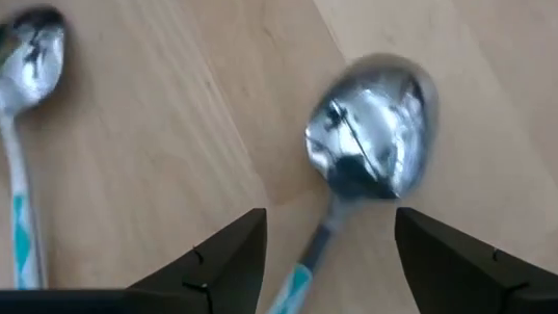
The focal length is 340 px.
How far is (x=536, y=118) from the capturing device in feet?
0.376

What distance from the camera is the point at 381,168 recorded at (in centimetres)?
10.4

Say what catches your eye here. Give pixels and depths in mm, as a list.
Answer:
- spoon (368, 145): 104 mm

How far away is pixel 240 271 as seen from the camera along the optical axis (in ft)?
0.247

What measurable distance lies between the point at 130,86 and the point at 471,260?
130 millimetres

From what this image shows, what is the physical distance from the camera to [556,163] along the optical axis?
11.2 cm

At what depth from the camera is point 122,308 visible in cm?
3.6

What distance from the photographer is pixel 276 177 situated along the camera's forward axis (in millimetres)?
125

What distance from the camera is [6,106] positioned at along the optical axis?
0.130 metres

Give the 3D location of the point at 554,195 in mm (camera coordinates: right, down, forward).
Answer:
(96, 14, 111)

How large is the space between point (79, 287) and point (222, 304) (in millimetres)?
94

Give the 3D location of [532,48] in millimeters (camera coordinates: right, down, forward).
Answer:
(93, -40, 117)

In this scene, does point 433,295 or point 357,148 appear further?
point 357,148

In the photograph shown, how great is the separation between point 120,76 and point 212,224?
70mm

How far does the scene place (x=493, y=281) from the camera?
58 millimetres

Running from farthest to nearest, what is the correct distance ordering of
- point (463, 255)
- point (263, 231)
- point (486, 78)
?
point (486, 78), point (263, 231), point (463, 255)

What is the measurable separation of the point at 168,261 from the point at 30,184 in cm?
6.5

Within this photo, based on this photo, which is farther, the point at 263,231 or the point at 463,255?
the point at 263,231
